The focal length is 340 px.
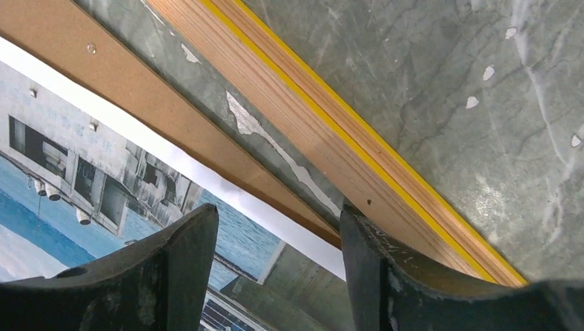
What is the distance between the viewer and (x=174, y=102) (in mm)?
163

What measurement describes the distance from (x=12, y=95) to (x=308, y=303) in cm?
20.5

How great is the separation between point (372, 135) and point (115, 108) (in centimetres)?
13.0

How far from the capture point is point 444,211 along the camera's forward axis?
5.25 inches

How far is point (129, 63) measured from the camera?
16.3cm

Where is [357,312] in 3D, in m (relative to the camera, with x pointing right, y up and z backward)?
(0.022, -0.049, -0.112)

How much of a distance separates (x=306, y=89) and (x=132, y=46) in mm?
90

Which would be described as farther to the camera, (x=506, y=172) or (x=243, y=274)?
(x=243, y=274)

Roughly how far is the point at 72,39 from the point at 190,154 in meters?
0.083

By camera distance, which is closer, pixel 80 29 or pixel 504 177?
pixel 504 177

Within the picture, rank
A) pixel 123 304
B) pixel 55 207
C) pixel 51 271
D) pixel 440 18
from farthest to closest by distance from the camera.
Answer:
1. pixel 51 271
2. pixel 55 207
3. pixel 440 18
4. pixel 123 304

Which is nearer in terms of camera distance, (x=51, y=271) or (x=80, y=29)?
(x=80, y=29)

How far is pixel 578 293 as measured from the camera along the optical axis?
0.032 meters

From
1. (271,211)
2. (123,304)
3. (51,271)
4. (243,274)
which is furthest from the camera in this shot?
(51,271)

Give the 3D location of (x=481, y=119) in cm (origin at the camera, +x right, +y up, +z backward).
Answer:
(6.8, 1.6, -12.1)

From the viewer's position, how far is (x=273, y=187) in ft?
0.526

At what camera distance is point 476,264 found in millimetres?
133

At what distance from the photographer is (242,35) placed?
0.132 meters

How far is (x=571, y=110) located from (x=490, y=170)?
31 mm

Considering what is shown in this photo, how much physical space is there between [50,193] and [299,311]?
0.175 meters

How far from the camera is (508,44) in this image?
0.111 m

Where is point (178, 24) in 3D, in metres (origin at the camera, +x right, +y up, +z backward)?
(-0.046, 0.057, -0.138)

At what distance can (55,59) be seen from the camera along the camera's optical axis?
17.7 centimetres
